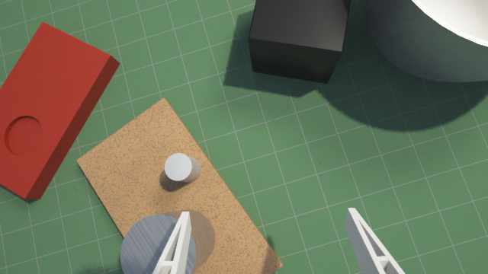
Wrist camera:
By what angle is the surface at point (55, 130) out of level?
0°.
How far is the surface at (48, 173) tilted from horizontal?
90°.
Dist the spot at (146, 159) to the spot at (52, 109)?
0.071 meters.
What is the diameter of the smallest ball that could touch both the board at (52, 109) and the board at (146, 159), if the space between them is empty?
0.013 meters.
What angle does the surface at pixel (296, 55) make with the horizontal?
90°.
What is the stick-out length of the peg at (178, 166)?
0.026 meters.
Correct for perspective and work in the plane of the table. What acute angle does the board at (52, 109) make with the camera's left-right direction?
62°.
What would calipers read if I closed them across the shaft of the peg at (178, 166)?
0.016 meters.
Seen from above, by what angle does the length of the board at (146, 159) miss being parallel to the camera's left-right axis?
54°.
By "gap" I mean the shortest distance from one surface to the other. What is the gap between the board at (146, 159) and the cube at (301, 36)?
0.059 meters.
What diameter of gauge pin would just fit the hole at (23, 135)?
0.027 meters.
